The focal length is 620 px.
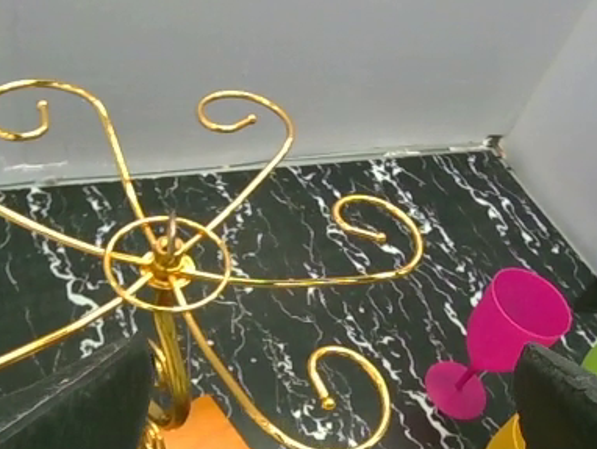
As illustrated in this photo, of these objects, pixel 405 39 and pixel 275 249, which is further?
pixel 405 39

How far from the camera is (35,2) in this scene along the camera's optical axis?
0.625 meters

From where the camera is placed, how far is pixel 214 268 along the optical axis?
0.711m

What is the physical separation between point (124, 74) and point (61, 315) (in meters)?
0.279

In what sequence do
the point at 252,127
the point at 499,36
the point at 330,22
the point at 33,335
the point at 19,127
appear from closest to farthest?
the point at 33,335 → the point at 19,127 → the point at 330,22 → the point at 252,127 → the point at 499,36

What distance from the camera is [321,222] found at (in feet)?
2.661

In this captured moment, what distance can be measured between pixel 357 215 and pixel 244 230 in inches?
6.59

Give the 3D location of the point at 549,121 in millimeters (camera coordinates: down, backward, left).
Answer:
(-172, -1011, -419)

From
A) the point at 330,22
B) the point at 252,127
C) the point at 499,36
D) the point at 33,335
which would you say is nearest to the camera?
the point at 33,335

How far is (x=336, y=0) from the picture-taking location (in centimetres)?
76.1

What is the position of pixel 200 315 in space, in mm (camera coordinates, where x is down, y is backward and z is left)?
(98, -659, 104)

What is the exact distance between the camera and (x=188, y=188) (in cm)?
79.3

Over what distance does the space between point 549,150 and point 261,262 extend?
0.568 metres

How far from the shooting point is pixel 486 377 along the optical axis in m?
0.696

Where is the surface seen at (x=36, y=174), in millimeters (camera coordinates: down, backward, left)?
(-57, -739, 304)

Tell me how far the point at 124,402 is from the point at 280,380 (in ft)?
1.667

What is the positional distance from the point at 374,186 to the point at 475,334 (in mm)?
360

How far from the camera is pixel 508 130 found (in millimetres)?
1089

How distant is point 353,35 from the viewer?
0.807 m

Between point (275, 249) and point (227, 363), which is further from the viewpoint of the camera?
point (275, 249)

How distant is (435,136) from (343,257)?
0.346 metres

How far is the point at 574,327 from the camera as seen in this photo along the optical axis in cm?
79.4

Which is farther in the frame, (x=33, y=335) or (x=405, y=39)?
(x=405, y=39)
